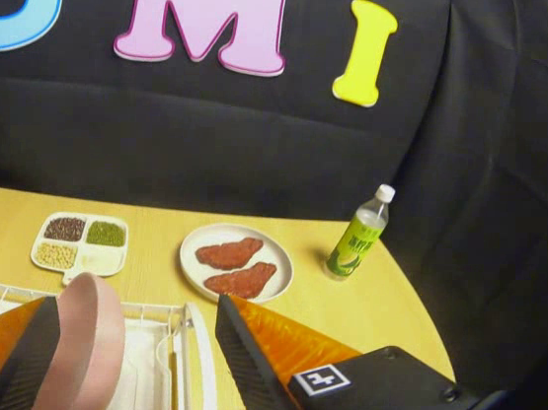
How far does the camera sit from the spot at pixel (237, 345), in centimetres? Roughly 11.8 cm
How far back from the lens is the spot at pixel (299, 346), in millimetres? Roughly 111 mm
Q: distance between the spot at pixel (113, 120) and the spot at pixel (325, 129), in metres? Roughly 0.489 m
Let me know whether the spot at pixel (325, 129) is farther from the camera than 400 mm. Yep
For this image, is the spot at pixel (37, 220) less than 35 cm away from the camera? Nope
